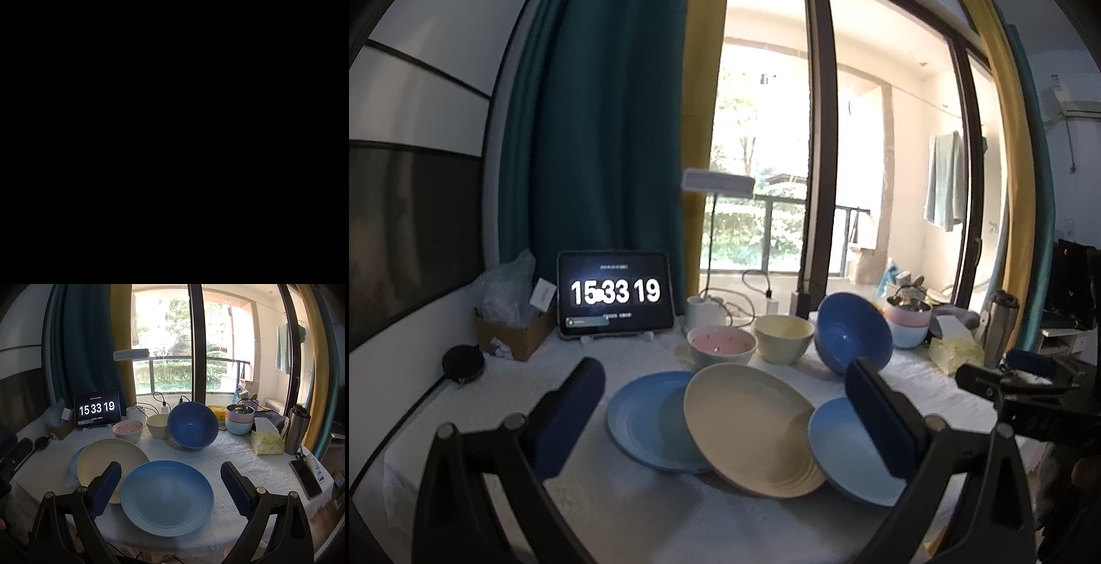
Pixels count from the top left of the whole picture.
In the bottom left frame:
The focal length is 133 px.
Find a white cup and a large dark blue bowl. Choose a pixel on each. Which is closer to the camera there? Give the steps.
White cup: pixel (133, 413), depth ≈ 61.4 cm
Large dark blue bowl: pixel (193, 425), depth ≈ 49.8 cm
Comparison: 49.8 < 61.4
Answer: large dark blue bowl
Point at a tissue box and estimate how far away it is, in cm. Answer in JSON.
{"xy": [267, 441], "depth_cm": 35.2}
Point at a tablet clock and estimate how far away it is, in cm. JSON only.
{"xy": [97, 411], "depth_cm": 59.0}
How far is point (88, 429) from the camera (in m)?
0.574
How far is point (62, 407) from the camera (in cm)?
48.2
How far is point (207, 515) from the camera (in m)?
0.203
